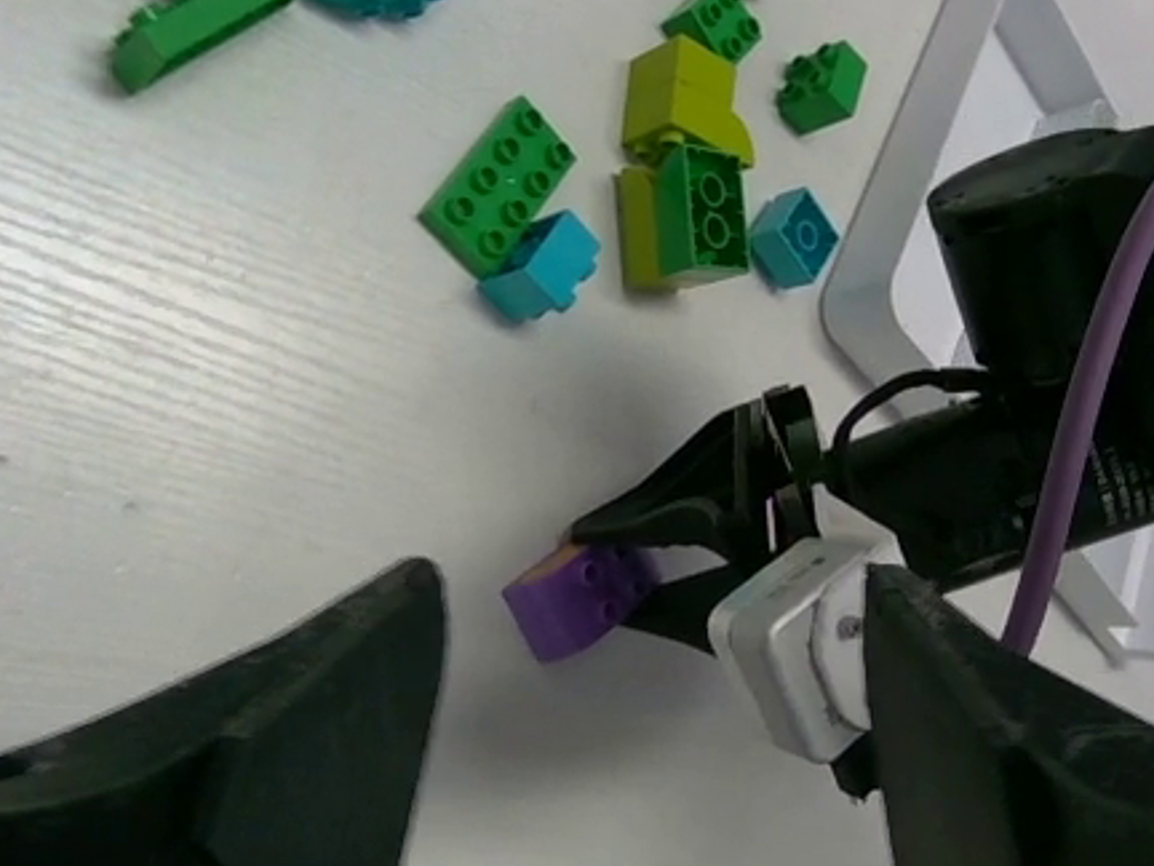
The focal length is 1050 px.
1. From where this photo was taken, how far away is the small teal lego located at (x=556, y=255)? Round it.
36 centimeters.
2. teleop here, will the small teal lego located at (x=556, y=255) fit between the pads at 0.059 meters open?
Yes.
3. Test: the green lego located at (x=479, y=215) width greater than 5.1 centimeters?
No.
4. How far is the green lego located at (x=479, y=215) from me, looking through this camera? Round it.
37 centimeters.
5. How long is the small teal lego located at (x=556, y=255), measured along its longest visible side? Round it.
4 centimeters.
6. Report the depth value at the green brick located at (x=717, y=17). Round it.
44 centimeters.
